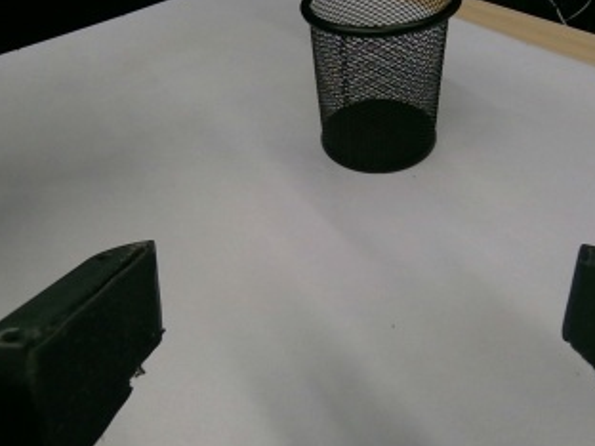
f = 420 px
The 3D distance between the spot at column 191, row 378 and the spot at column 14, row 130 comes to 0.32 m.
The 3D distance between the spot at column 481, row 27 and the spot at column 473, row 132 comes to 0.16 m.
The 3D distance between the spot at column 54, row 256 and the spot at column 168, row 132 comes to 0.13 m.
